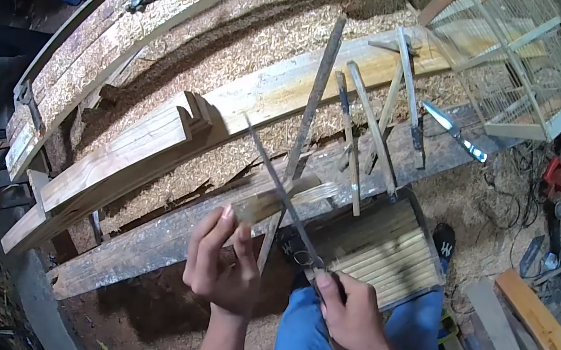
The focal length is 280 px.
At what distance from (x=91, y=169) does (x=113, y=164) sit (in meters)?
0.07

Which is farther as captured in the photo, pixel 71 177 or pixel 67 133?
pixel 67 133

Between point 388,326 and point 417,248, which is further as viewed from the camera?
point 417,248

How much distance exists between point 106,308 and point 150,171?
1.48 m

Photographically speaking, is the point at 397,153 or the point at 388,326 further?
the point at 388,326

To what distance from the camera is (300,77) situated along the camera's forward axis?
54.9cm

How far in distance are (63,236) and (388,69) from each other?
1336 mm

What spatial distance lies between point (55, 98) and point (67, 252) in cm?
60.2

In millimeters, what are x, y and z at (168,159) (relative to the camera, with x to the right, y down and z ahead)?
(-269, -44, 626)

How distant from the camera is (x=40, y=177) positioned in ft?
2.87

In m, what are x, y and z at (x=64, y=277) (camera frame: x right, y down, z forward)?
(-0.848, 0.355, 0.763)

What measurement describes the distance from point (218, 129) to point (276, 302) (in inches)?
34.80

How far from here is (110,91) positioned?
101.8cm

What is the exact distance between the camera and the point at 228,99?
581mm

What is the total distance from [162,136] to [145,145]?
4.5 centimetres

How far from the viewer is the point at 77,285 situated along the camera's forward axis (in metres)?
0.75

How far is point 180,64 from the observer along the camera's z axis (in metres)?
0.85

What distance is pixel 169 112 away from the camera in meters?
0.48

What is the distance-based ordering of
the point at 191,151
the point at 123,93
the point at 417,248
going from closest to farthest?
the point at 191,151
the point at 417,248
the point at 123,93

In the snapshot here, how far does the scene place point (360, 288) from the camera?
0.31 m

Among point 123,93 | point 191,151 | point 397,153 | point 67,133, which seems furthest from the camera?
point 67,133

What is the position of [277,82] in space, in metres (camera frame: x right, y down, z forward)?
(-0.008, -0.197, 0.561)

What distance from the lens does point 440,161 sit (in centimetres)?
52.7
